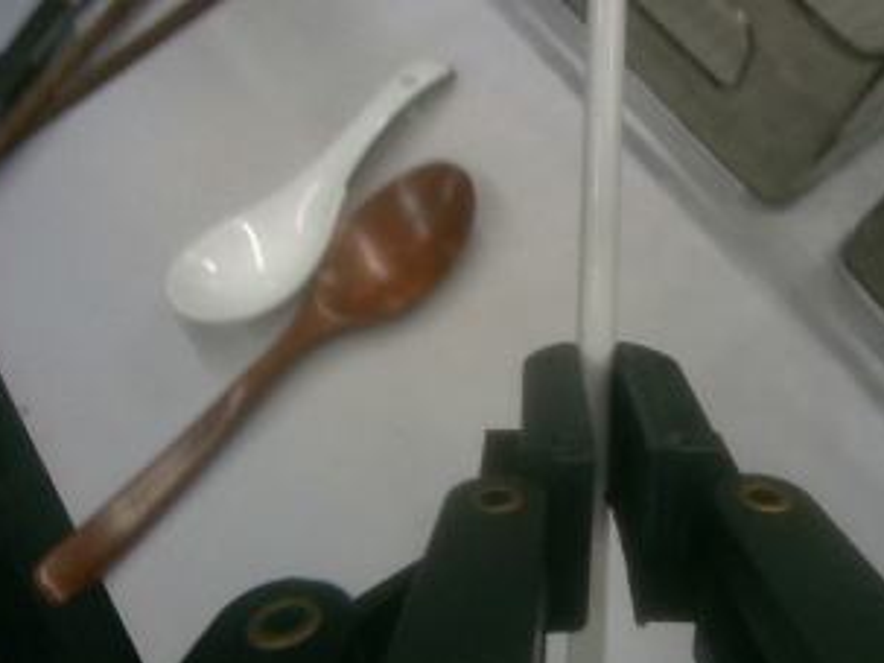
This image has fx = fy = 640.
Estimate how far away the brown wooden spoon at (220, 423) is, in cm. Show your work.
Actual span ≈ 18.3 cm
Edge pixels: (46, 598), (469, 175)
Apparent span = √((469 − 46)² + (598 − 175)²) = 598 px
Distance = focal length × actual span / apparent span = 640 × 18.3 / 598 = 19.6 cm
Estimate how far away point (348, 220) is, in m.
0.22
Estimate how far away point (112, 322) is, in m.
0.22
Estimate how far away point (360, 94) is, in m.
0.25
